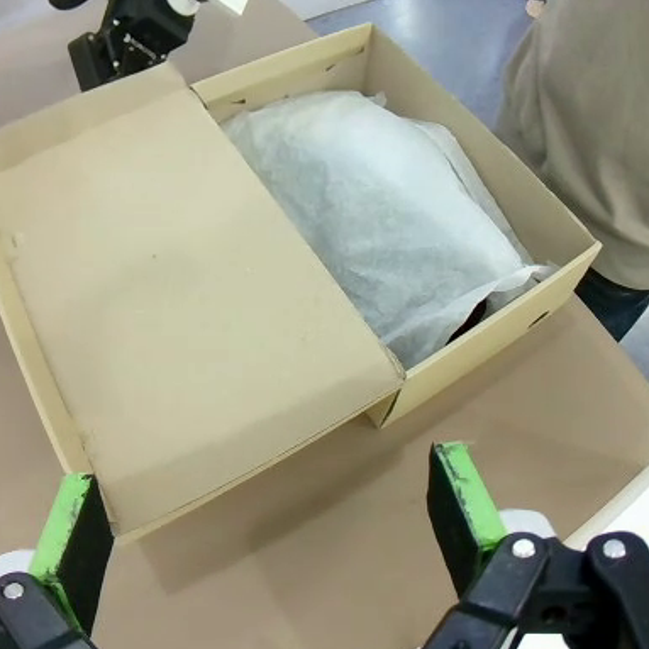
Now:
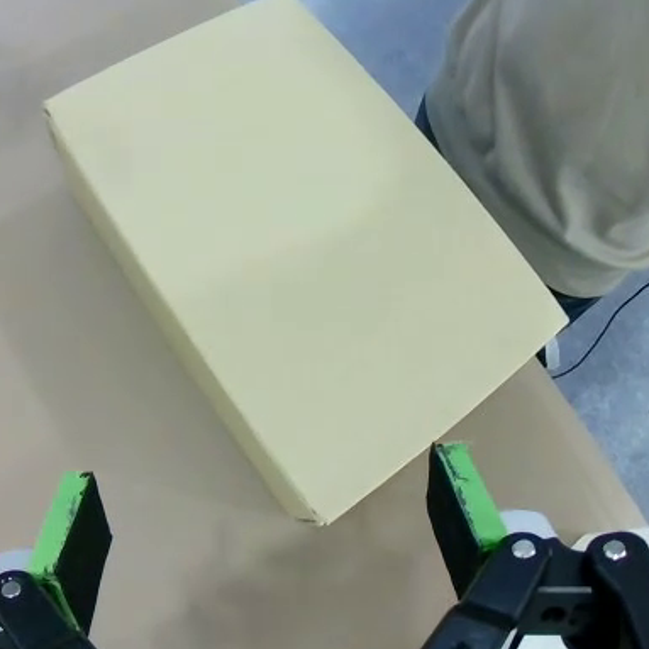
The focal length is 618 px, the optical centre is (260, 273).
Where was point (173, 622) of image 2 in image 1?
[283, 519]
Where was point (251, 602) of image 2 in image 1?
[357, 498]
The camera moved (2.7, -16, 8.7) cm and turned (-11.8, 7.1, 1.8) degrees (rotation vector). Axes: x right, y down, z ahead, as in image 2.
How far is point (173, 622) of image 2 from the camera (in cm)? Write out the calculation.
Match in image 1: (283, 519)
Lens distortion: too large to triangulate
Depth by eye ≈ 39.9 cm
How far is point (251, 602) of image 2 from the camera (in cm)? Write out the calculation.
Match in image 1: (357, 498)
Lens distortion: too large to triangulate
Depth by eye ≈ 40.1 cm
